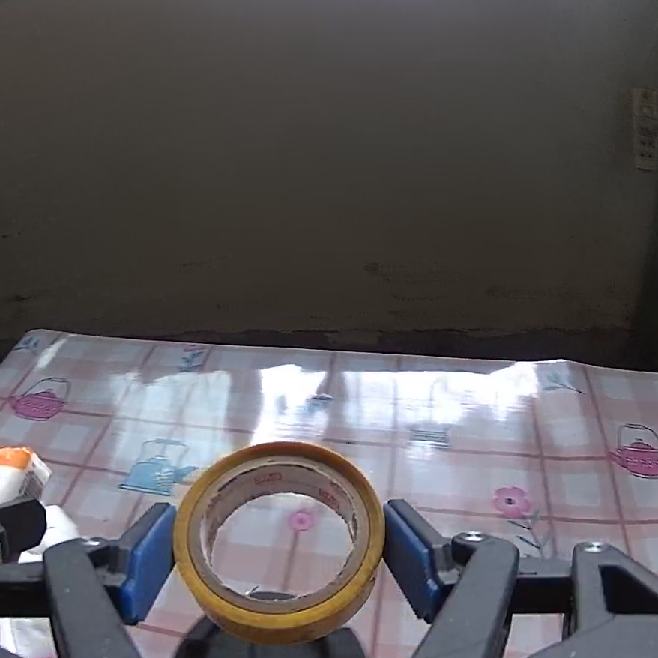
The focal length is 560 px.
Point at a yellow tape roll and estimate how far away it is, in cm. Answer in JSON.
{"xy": [246, 474], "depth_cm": 14.5}
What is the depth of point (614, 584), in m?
0.076
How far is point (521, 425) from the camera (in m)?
0.469
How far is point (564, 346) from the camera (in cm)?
116.3
